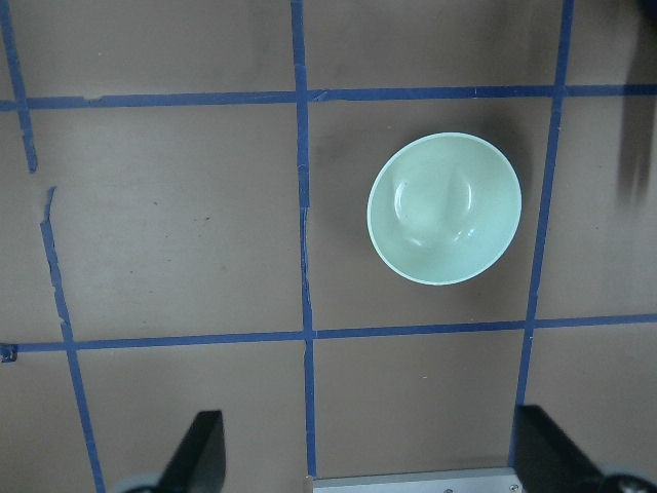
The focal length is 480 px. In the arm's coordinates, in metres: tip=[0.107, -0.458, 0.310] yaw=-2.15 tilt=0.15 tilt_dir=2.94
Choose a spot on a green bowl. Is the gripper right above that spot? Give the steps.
Green bowl: at (443, 204)
Going straight down, the gripper lands at: (324, 225)
Offset right in the picture ≈ 0.116 m
Offset up in the picture ≈ 0.018 m
Picture right, in the arm's axes = (cos(yaw), sin(yaw)) = (cos(-2.15), sin(-2.15)) = (-0.547, -0.837)
Picture up, in the arm's axes = (-sin(yaw), cos(yaw)) = (0.837, -0.547)
Move = offset right * picture right + offset up * picture up = 0.116 * (-0.547, -0.837) + 0.018 * (0.837, -0.547) = (-0.048, -0.107) m
New position = tip + move = (0.107, -0.458) + (-0.048, -0.107) = (0.059, -0.565) m
Distance to move = sqrt((-0.048)^2 + (-0.107)^2) = 0.117 m
Lined up (within 0.02 m)? 0.117 >= 0.02, so no
